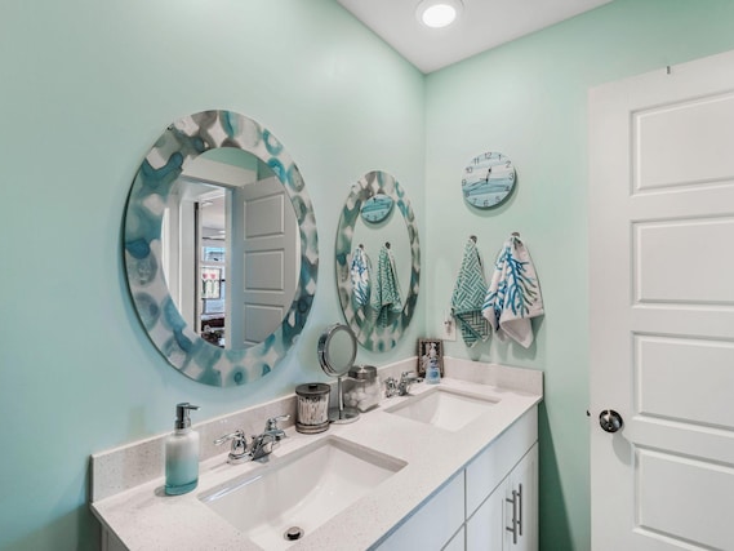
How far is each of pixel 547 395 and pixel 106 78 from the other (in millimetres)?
1906

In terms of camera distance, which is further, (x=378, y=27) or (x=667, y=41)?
(x=378, y=27)

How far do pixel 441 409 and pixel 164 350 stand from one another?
1251 mm

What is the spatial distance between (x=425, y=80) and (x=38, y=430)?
215cm

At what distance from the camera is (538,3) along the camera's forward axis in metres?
1.54

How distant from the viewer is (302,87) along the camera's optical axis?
1395 mm

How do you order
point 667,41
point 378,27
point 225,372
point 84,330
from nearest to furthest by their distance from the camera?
point 84,330, point 225,372, point 667,41, point 378,27

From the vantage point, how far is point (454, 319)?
1.95m

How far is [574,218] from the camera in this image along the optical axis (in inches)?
62.8

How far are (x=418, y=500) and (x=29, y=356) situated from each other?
0.92 metres

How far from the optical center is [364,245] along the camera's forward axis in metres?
1.66

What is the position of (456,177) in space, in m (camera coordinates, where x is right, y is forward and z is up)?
(0.47, 1.96, 0.51)

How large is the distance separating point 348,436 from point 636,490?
1.05 metres

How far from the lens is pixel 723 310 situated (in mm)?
1171

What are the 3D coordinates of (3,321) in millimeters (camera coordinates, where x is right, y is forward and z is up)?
(-748, 802, -96)

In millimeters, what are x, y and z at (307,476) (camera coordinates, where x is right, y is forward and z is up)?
(-184, 1186, -628)

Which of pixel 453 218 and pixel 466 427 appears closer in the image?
pixel 466 427

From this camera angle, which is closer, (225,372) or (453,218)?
(225,372)

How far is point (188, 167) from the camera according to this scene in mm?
1073

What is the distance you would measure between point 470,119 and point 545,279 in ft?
2.91

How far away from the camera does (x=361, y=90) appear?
166 cm

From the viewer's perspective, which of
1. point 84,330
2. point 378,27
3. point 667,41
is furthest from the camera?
point 378,27

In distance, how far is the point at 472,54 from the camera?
74.3 inches
